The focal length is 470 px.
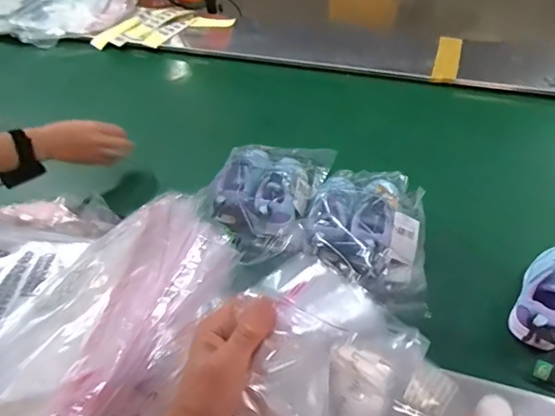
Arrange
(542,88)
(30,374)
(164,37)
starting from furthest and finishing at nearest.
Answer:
(164,37) → (542,88) → (30,374)

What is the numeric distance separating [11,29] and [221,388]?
4.492ft

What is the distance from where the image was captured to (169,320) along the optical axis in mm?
432

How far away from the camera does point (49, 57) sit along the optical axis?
1316mm

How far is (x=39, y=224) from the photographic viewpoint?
25.45 inches

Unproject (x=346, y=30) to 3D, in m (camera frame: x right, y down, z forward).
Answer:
(0.337, -0.862, 2.256)

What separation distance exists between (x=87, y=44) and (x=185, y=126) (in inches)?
14.01

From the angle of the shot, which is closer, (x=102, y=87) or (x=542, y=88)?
(x=542, y=88)

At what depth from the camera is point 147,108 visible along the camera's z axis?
4.687 ft

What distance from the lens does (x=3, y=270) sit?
602 millimetres

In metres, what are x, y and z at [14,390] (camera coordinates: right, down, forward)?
(-0.230, 0.161, 0.431)

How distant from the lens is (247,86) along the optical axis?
1.479 meters

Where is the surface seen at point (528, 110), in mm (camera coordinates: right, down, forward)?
(582, -227, 1058)

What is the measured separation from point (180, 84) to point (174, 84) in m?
0.023

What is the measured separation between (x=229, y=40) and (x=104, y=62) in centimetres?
35.7

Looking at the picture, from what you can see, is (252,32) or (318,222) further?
(252,32)

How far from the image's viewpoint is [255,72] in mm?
1471

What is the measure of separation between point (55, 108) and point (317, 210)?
1007 millimetres

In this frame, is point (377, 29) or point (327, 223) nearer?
point (327, 223)

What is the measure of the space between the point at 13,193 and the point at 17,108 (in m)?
0.750

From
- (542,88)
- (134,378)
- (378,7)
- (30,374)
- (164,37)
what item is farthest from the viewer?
(378,7)

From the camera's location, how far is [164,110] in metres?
1.456

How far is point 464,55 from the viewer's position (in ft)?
3.751
